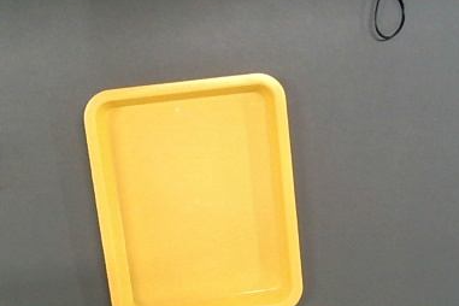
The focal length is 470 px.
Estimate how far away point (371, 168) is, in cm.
66.1
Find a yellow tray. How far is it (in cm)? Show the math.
Location: (192, 199)
Opposite edges: (98, 214), (294, 191)
Apparent size = sqrt((294 - 98)**2 + (214 - 191)**2) = 197 px
True size ~ 26.6 cm
Distance from the camera = focal length * true size / apparent size = 470 * 26.6 / 197 = 63.5 cm
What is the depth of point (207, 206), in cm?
65.7
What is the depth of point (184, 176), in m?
0.65
